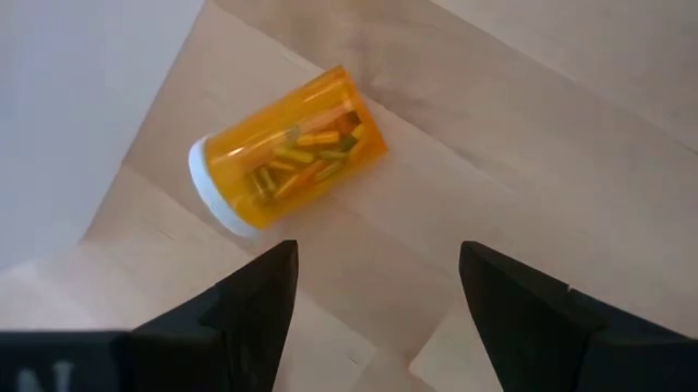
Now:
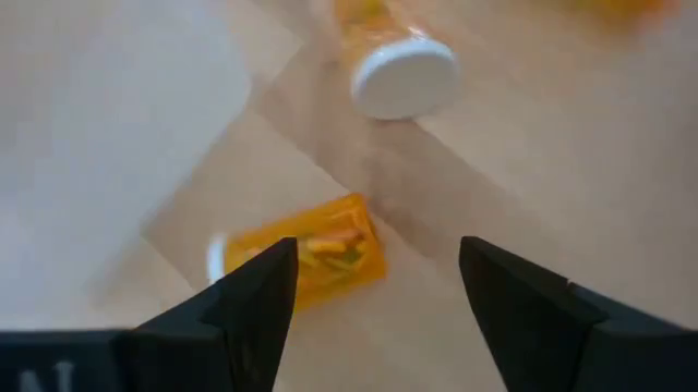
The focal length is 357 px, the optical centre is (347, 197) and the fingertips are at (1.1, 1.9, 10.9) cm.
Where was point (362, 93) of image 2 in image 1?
out of view
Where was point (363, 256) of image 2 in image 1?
[359, 142]
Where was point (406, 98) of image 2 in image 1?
out of view
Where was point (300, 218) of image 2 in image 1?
[281, 107]
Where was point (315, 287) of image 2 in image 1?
[310, 183]
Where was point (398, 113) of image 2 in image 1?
out of view
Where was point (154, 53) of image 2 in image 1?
out of view
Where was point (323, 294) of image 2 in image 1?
[319, 188]
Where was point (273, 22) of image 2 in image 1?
out of view
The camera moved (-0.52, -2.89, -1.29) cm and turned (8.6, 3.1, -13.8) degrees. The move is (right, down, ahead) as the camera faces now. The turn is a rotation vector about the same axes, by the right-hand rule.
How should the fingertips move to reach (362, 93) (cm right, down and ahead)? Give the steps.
Match in image 1: out of view, so can't triangulate
Depth by eye ≈ 15.0 cm
Right of the camera = (x - centre x) × depth / focal length = (362 - 347) × 15.0 / 357 = 0.6 cm
Down from the camera = (y - centre y) × depth / focal length = (93 - 197) × 15.0 / 357 = -4.4 cm
Offset = (right, down, depth) - fingertips = (0.6, -4.4, 15.0) - (1.1, 1.9, 10.9) = (-0.5, -6.3, 4.1) cm
Would closing now pinch that exact spot? no
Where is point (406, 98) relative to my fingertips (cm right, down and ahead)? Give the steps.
Match in image 1: out of view, so can't triangulate
Depth by eye ≈ 15.8 cm
Right of the camera = (x - centre x) × depth / focal length = (406 - 347) × 15.8 / 357 = 2.6 cm
Down from the camera = (y - centre y) × depth / focal length = (98 - 197) × 15.8 / 357 = -4.4 cm
Offset = (right, down, depth) - fingertips = (2.6, -4.4, 15.8) - (1.1, 1.9, 10.9) = (1.5, -6.3, 4.9) cm
Would closing now pinch that exact spot? no
